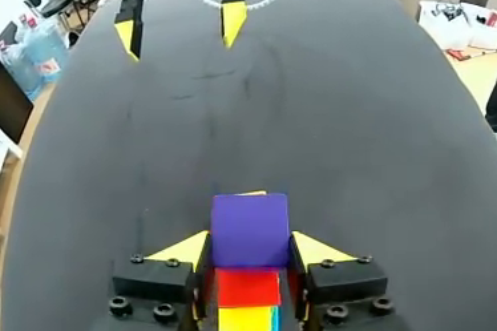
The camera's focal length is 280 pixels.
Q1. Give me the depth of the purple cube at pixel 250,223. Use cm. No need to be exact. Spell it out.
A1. eleven centimetres

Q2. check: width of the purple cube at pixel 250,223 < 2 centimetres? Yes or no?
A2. no

